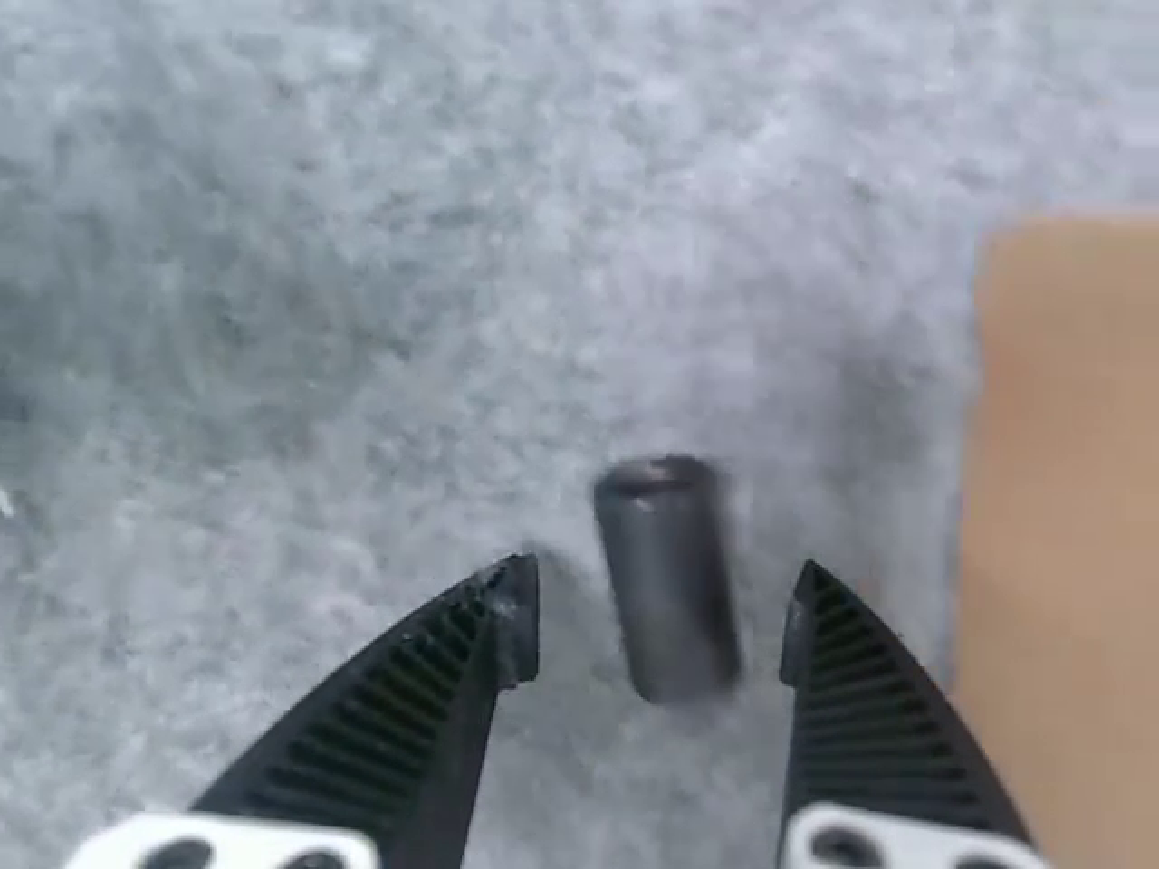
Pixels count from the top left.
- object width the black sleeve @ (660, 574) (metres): 0.019
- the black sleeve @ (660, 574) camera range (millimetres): 122
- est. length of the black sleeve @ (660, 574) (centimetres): 3.8
